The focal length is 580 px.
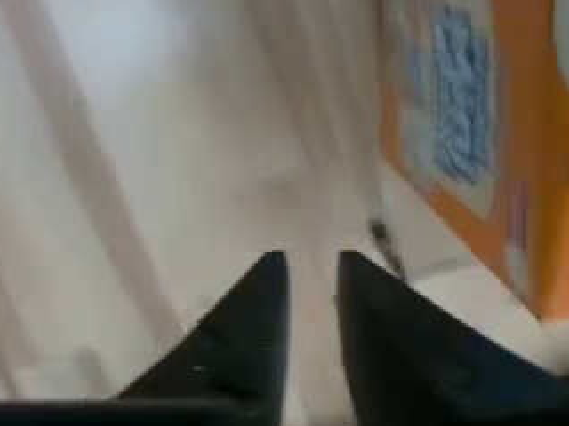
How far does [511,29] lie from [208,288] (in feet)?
0.686

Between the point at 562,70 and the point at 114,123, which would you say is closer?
the point at 562,70

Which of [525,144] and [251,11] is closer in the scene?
[525,144]

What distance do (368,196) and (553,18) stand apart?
0.608 feet

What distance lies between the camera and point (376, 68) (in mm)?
209

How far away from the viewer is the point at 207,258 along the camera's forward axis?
0.278 meters

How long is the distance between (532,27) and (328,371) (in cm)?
23.7

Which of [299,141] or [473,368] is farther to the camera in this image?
[299,141]

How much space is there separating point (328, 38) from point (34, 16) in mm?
125

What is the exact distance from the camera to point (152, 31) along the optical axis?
0.243 meters

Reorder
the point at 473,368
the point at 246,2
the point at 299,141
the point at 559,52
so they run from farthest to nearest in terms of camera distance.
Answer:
the point at 299,141 → the point at 246,2 → the point at 559,52 → the point at 473,368

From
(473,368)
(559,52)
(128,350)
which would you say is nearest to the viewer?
(473,368)

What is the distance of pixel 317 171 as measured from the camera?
267mm

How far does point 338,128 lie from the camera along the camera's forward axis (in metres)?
0.261

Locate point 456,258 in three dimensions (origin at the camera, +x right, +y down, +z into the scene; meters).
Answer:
(0.069, 0.018, 0.237)

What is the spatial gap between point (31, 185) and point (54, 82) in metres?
0.049

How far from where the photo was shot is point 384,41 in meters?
0.198

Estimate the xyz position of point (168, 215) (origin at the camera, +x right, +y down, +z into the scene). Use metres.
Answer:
(-0.055, 0.001, 0.270)

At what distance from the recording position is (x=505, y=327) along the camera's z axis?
0.298 meters

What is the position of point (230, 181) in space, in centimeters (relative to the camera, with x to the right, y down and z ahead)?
(-2.5, -1.5, 26.6)

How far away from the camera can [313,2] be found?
0.795 feet

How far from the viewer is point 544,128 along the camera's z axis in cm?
9.6
